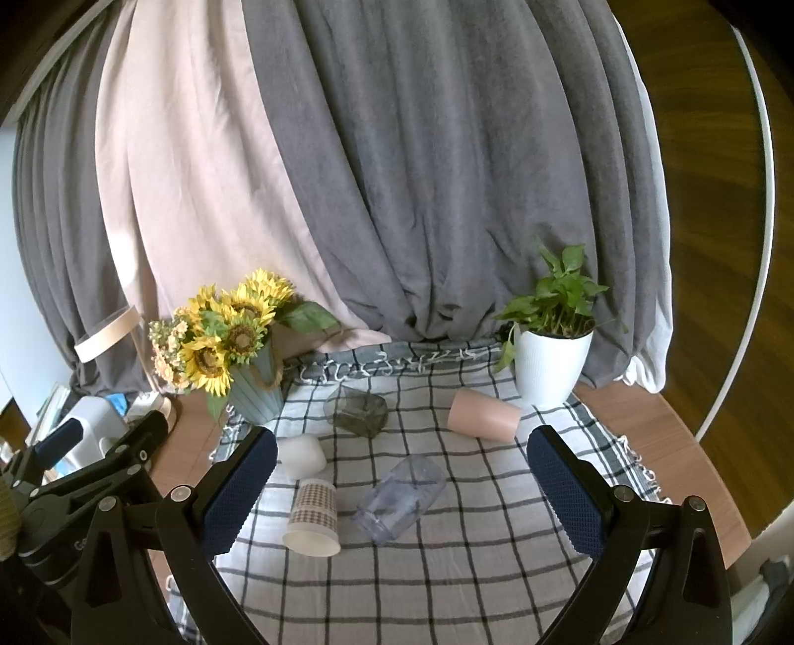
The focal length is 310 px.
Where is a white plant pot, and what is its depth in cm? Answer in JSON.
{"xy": [550, 366], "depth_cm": 43.9}
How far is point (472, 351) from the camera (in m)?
0.641
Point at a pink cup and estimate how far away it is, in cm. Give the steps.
Position in the image: (475, 415)
Edge pixels: (477, 437), (491, 397)
Size in pixels = √((491 − 477)² + (437 − 397)²) = 42 px
True size ≈ 6.5 cm
Distance from the camera = focal length × true size ÷ size in pixels = 310 × 6.5 ÷ 42 = 48.0 cm
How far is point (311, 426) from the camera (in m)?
0.530
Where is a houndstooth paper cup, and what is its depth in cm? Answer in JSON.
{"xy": [310, 534], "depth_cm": 28.7}
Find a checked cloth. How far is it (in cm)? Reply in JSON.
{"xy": [486, 569], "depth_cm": 27.7}
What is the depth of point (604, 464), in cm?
36.5
